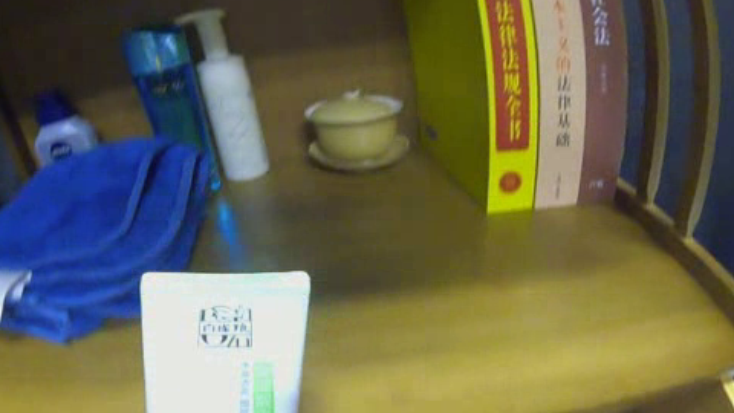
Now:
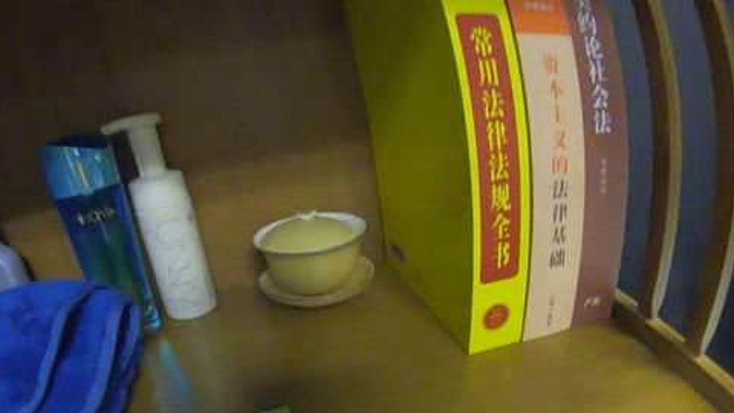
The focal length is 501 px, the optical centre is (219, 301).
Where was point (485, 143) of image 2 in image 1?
[498, 40]
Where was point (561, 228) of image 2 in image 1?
[565, 115]
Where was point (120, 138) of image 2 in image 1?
[189, 27]
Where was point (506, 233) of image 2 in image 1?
[517, 112]
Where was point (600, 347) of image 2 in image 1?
[602, 221]
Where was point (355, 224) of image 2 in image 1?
[393, 104]
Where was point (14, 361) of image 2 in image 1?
[106, 195]
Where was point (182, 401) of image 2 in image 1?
[235, 249]
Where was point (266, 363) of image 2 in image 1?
[312, 215]
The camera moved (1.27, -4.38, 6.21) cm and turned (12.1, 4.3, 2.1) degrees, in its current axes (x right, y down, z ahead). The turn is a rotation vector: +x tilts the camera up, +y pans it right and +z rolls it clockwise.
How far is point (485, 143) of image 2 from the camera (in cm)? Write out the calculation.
In image 1: (498, 40)
Lens distortion: too large to triangulate
Estimated depth ≈ 21.2 cm
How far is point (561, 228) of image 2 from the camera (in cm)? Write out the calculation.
In image 1: (565, 115)
Lens distortion: too large to triangulate
Estimated depth ≈ 23.3 cm
